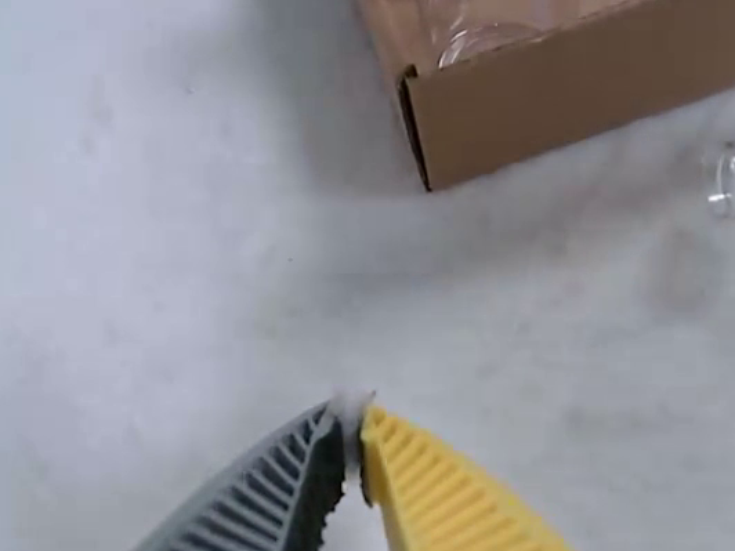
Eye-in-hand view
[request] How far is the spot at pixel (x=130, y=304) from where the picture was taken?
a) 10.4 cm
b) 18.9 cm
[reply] b
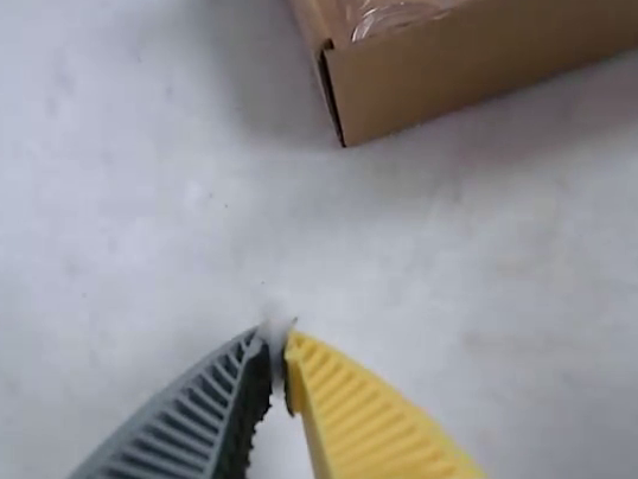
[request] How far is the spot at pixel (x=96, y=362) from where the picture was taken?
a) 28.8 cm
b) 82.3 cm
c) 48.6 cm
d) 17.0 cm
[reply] d
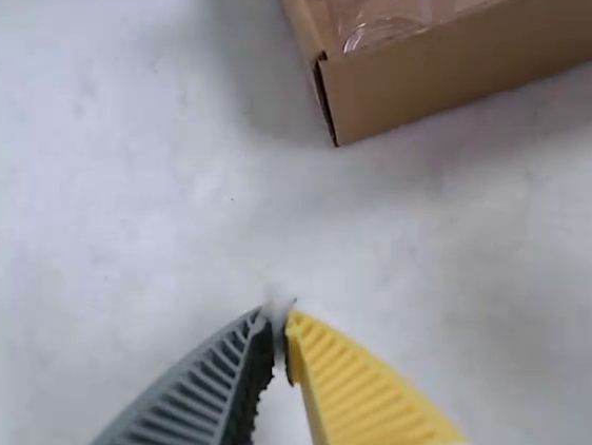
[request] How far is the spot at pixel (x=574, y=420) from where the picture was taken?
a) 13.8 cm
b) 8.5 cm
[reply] a
